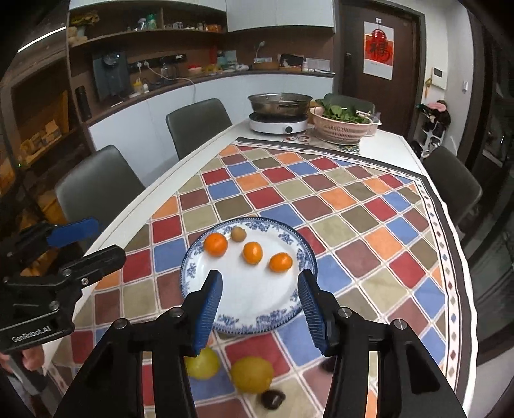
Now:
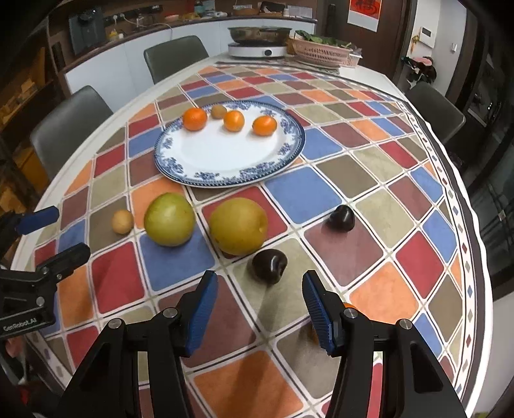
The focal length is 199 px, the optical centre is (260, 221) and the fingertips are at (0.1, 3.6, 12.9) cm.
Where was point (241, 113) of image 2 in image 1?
[259, 245]
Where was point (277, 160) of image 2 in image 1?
[288, 308]
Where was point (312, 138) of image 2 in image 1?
[324, 269]
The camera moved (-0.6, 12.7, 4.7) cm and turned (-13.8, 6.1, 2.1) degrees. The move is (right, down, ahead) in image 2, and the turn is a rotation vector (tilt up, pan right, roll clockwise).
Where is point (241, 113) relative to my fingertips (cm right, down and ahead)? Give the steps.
In image 1: (259, 245)
Lens distortion: too large to triangulate
Estimated depth ≈ 26.3 cm
Right of the camera ≈ -2.8 cm
Down from the camera ≈ -16.0 cm
From the fingertips = (right, down, depth) - fingertips = (-2.8, -16.0, 26.3) - (0.1, 3.6, 12.9) = (-2.9, -19.6, 13.4) cm
Would the fingertips close on that exact spot? no
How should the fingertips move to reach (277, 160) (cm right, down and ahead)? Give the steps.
In image 1: (288, 308)
Lens distortion: too large to triangulate
Estimated depth ≈ 22.8 cm
Right of the camera ≈ 2.0 cm
Down from the camera ≈ -7.3 cm
From the fingertips = (right, down, depth) - fingertips = (2.0, -7.3, 22.8) - (0.1, 3.6, 12.9) = (1.9, -10.9, 9.9) cm
Would the fingertips close on that exact spot? no
